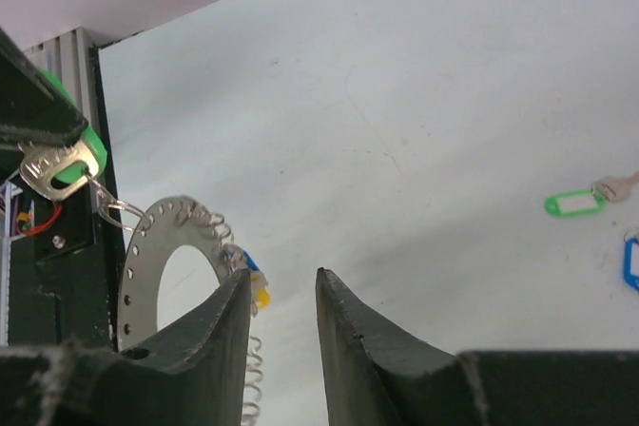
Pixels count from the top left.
If the camera pans right, will the blue-tagged key seen at 638,261 drift toward the middle of the frame? -> yes
Reading the photo left to right like a line of English text, do you come to the green tag seen at 585,202 after or before the photo's centre? -> after
